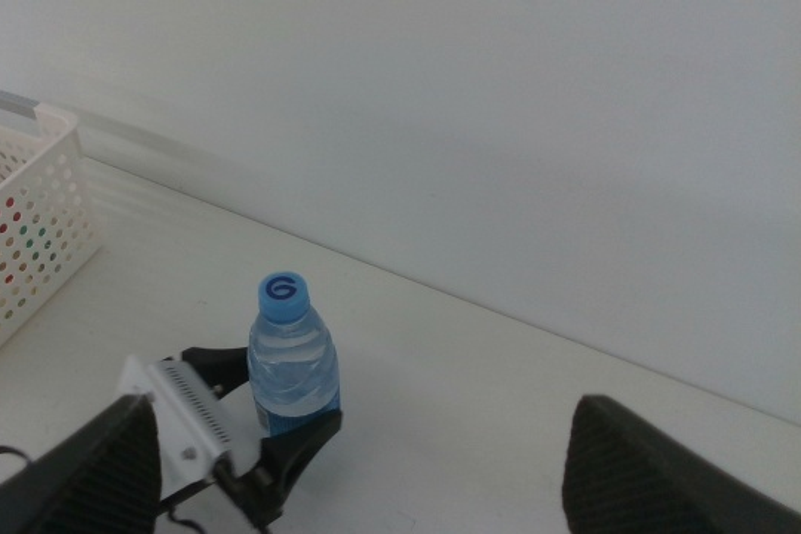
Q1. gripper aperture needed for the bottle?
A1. 5.7cm.

